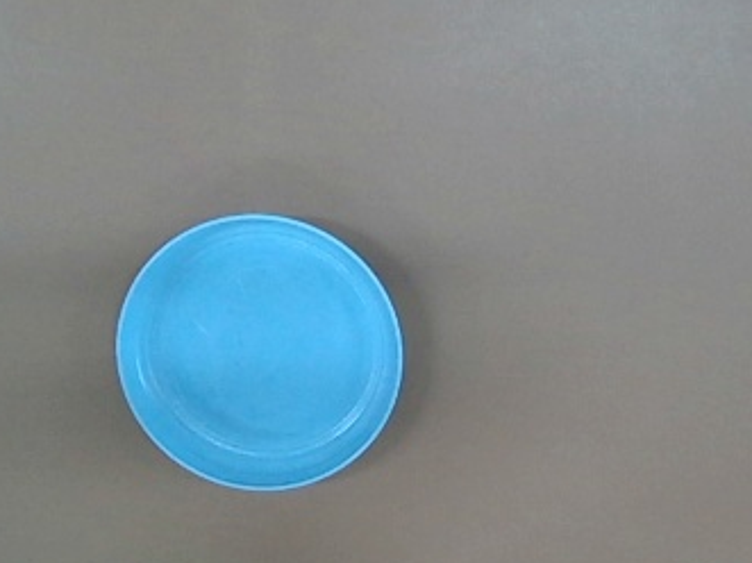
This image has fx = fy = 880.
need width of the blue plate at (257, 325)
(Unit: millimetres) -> 196 millimetres
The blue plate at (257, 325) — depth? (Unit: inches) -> 25 inches
